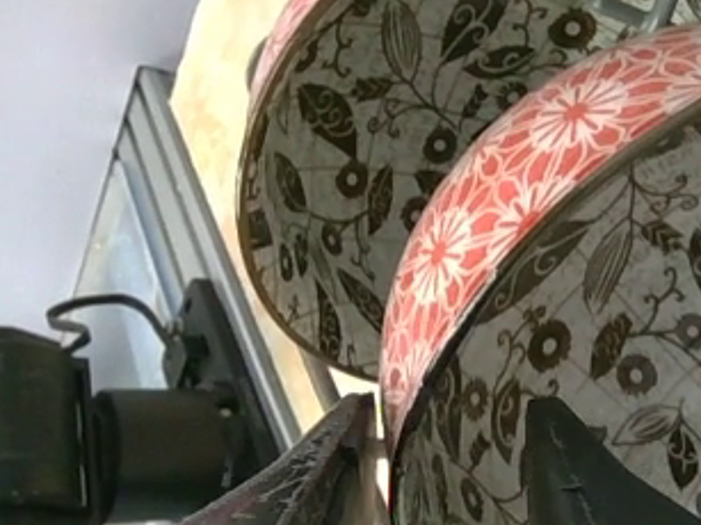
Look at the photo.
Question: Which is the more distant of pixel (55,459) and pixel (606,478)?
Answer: pixel (55,459)

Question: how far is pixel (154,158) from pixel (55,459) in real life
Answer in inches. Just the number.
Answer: 11.0

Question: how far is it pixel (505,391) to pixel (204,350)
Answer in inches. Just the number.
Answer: 12.8

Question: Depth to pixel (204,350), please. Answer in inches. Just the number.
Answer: 19.0

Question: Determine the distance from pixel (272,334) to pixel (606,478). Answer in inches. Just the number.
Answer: 13.6

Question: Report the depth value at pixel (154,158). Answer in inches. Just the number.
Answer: 24.0

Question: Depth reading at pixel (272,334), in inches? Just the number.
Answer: 17.3

